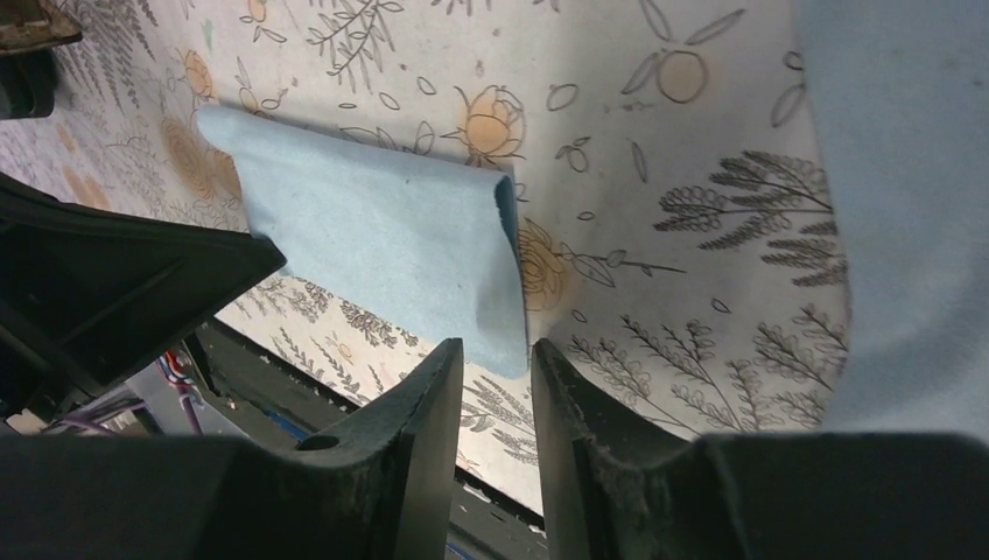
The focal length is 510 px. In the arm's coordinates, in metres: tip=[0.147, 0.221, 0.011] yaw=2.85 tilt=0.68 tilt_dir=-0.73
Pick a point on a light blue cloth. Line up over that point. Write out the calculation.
Light blue cloth: pixel (390, 224)
Going straight down, the gripper lands at: (511, 334)
Error right in the image ≈ -0.046 m
Error up in the image ≈ 0.025 m
Image right, in the arm's axes = (cos(yaw), sin(yaw)) = (cos(2.85), sin(2.85)) = (-0.958, 0.287)
Image up, in the arm's axes = (-sin(yaw), cos(yaw)) = (-0.287, -0.958)
Move = error right × image right + error up × image up = -0.046 × (-0.958, 0.287) + 0.025 × (-0.287, -0.958) = (0.037, -0.037) m
New position = tip + move = (0.147, 0.221) + (0.037, -0.037) = (0.184, 0.184) m
Length of the move = √(0.037² + (-0.037)²) = 0.052 m
Lined up to begin with (within 0.02 m)? 0.052 ≥ 0.02, so no
